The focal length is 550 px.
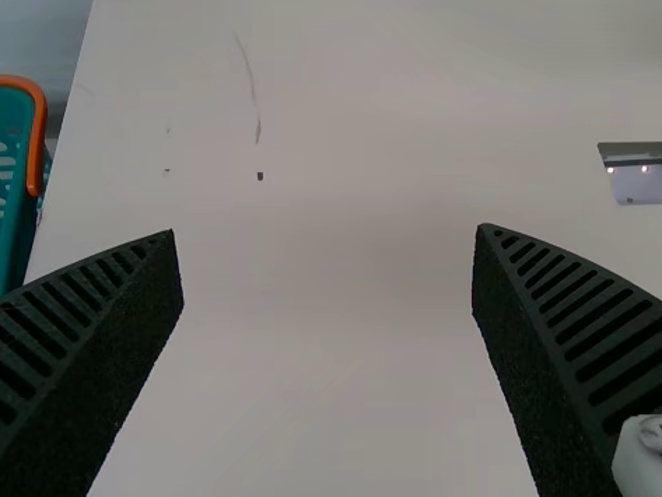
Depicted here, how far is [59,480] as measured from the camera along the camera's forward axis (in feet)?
0.291

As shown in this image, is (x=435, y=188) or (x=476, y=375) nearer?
(x=476, y=375)

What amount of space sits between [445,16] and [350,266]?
0.223m

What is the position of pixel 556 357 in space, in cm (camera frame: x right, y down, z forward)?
(3.6, 1.8, 8.6)

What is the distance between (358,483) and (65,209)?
225 mm

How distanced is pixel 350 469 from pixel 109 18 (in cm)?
34.2

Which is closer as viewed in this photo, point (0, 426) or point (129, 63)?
point (0, 426)

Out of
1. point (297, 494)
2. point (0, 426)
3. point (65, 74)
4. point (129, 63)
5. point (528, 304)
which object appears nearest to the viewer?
point (0, 426)

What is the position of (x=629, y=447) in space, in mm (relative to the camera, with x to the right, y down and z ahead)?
(37, 25, 66)

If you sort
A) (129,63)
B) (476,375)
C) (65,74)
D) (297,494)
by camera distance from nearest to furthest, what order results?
(297,494) → (476,375) → (129,63) → (65,74)

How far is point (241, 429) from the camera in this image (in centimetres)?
27.6

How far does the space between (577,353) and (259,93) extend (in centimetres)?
31.7

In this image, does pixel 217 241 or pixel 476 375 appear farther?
pixel 217 241

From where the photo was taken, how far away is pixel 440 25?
402 mm

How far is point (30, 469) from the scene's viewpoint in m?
0.081

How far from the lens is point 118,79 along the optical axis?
36.9 cm

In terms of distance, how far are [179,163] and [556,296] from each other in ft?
0.931

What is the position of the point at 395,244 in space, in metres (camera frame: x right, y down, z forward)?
(0.038, -0.003, 0.322)

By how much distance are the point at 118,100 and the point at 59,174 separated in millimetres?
63

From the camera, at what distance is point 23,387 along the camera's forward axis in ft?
0.285

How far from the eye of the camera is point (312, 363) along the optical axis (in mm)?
291

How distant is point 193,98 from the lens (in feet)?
1.192

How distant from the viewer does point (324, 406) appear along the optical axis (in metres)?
0.282
